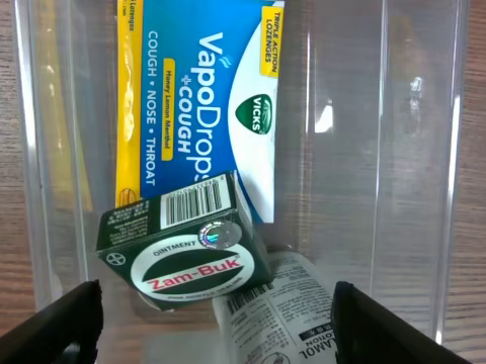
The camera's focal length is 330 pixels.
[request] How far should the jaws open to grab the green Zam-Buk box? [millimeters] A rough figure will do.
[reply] 59 mm
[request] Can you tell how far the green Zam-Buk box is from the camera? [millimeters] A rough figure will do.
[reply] 130 mm
